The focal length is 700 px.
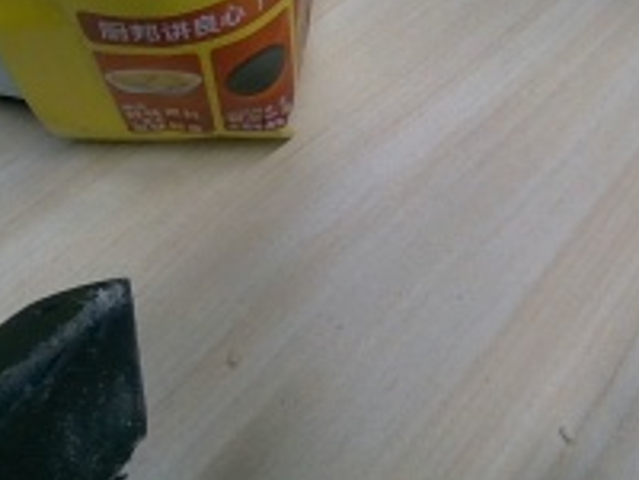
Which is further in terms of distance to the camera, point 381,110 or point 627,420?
point 381,110

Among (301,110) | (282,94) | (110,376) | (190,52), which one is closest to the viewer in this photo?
(110,376)

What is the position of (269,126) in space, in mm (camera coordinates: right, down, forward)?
(-9, -23, 142)

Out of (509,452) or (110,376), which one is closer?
(110,376)

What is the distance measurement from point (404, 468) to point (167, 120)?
78 millimetres

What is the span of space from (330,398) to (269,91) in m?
0.06

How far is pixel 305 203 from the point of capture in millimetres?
147

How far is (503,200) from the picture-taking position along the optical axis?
0.15 metres

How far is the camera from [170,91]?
126 mm

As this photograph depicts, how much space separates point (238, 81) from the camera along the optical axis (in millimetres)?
126

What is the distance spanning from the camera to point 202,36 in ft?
0.37

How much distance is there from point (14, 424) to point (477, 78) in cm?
13.4

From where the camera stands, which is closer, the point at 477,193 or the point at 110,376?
the point at 110,376

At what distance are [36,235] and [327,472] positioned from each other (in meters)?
0.07

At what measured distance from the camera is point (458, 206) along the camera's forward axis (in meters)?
0.15

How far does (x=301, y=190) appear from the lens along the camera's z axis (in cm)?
14.9

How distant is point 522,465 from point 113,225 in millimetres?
91

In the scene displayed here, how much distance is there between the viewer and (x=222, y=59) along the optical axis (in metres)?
0.12

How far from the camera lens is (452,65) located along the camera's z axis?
16.9 cm

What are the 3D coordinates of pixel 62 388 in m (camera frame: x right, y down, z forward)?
(-0.025, 0.015, 0.073)

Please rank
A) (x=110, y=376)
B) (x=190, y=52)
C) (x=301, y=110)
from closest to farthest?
(x=110, y=376)
(x=190, y=52)
(x=301, y=110)

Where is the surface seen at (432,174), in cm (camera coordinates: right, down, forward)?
(2.5, -1.4, 15.1)
